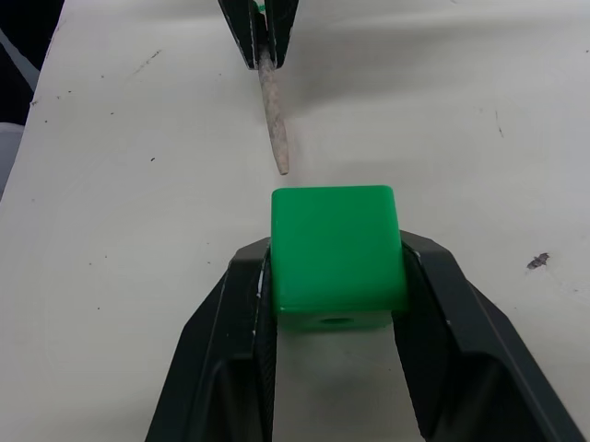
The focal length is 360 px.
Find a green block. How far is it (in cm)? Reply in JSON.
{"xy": [336, 259], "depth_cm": 7.5}
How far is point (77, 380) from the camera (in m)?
0.092
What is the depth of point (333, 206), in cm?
8.1
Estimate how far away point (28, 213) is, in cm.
11.5
